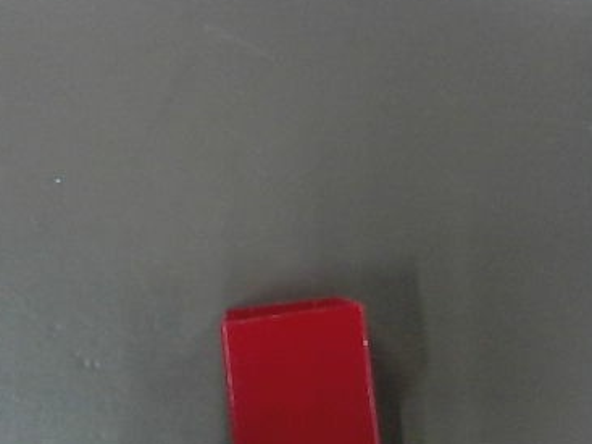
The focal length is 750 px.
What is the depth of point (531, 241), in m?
0.193
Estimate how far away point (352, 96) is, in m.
0.191
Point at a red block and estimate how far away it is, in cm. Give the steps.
Pixel: (299, 376)
Opposite edges: (234, 442), (375, 426)
Span in pixels = √((375 - 234)² + (442 - 426)²) = 142 px
Physical span ≈ 3.0 cm
Depth = focal length × physical span / span in pixels = 750 × 3.0 / 142 = 15.8 cm
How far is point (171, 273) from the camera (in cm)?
18.9
